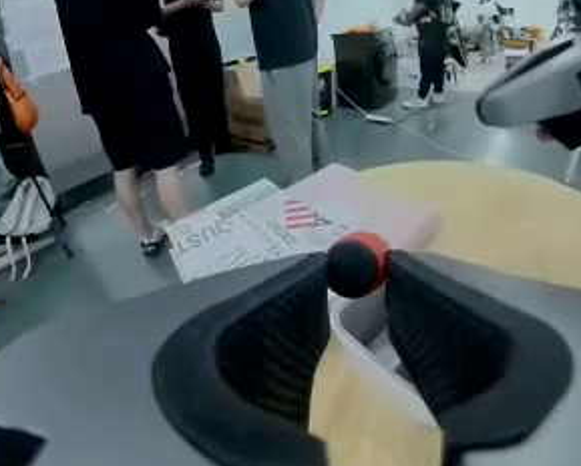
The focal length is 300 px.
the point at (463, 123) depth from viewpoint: 2.2 m
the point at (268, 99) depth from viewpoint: 1.3 m
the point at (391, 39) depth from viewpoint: 2.6 m
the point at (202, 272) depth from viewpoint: 0.4 m
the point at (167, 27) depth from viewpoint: 1.7 m
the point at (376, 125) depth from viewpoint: 2.5 m
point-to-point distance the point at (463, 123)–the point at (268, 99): 1.8 m
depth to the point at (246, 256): 0.4 m
